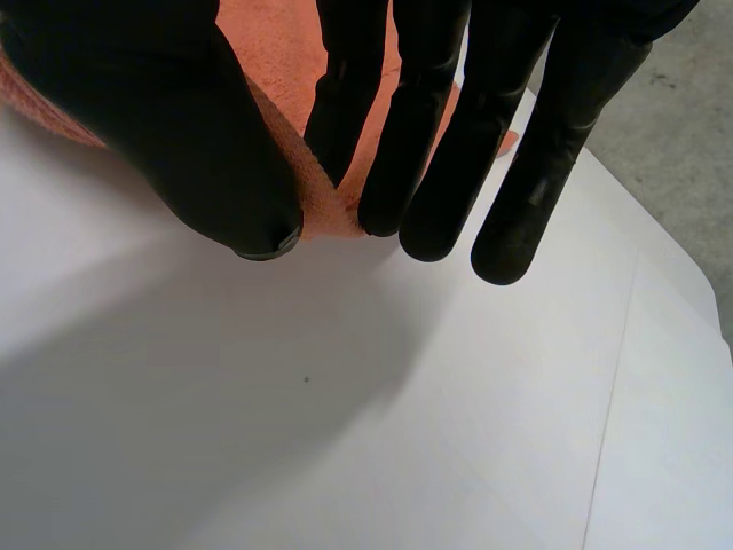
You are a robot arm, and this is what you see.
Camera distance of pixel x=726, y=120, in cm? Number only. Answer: 50.7
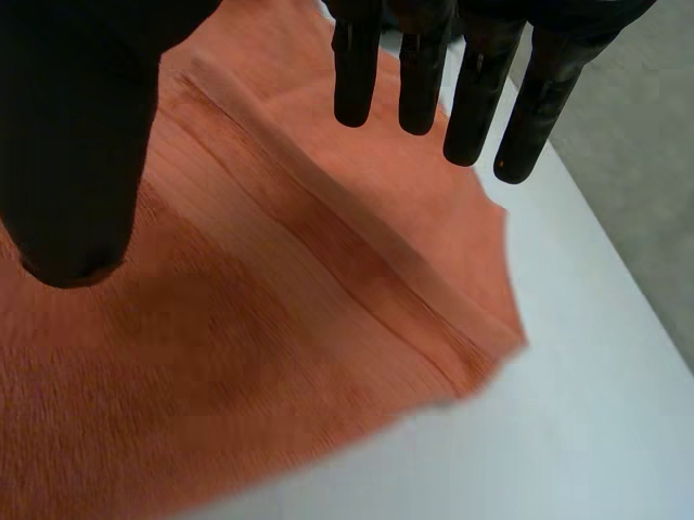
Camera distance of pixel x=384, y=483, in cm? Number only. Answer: 18.9
